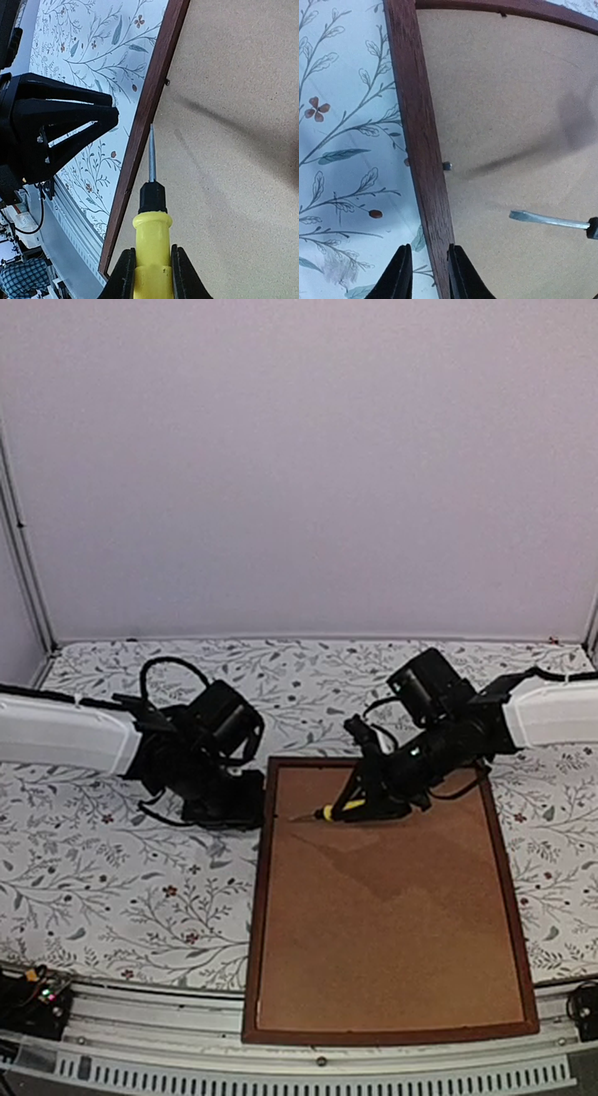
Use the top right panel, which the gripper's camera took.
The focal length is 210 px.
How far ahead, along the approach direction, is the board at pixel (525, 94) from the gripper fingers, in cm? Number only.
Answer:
7.4
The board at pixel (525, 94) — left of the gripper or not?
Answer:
No
